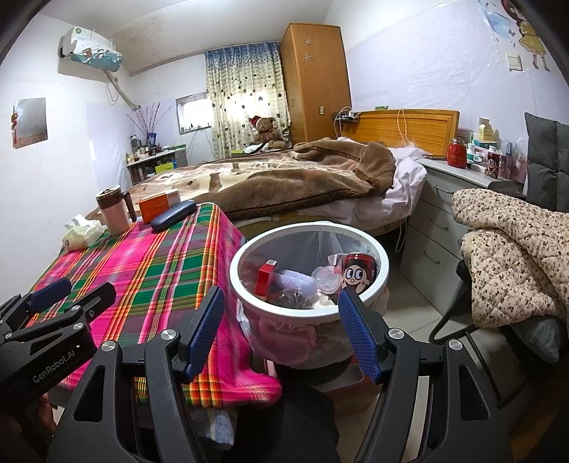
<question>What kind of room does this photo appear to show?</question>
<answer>It appears to be a bedroom with a large bed, a wardrobe and a patterned curtain.</answer>
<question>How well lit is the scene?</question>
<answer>The scene is brightly and fairly evenly lit, with pale walls and clearly visible objects.</answer>
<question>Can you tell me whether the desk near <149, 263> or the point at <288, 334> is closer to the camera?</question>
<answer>The point at <288, 334>.</answer>
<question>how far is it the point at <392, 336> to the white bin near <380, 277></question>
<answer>~20.8 cm.</answer>
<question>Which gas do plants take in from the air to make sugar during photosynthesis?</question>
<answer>Carbon dioxide</answer>
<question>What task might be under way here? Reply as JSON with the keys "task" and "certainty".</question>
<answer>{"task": "tidying items or putting them into a round bin", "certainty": "low"}</answer>
